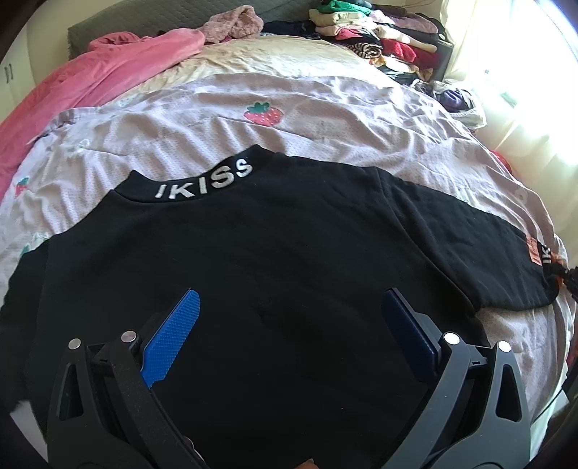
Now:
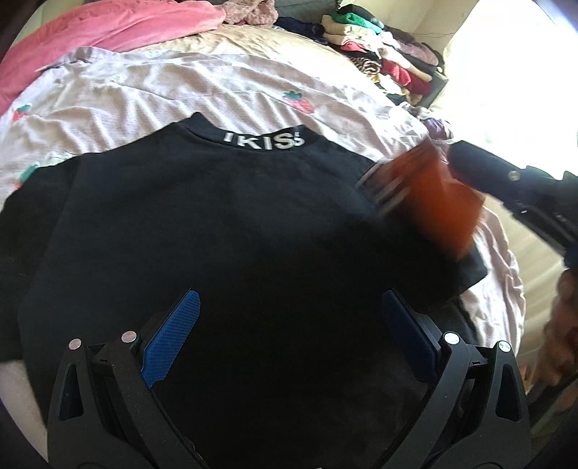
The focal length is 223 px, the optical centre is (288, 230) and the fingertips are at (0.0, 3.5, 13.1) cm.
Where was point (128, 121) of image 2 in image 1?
[87, 191]
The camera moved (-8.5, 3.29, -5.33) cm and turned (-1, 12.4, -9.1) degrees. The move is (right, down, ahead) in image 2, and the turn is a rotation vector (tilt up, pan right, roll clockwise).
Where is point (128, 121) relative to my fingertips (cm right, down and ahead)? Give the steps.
In image 1: (87, 191)
Lens distortion: too large to triangulate
Depth ≈ 18.0 cm
Right of the camera ≈ -18.0 cm
Down from the camera ≈ -12.3 cm
Offset = (right, down, depth) − fingertips = (-18.0, -12.3, 18.0) − (0.0, 3.5, 13.1) = (-18.0, -15.8, 4.9) cm
Between the fingers? no
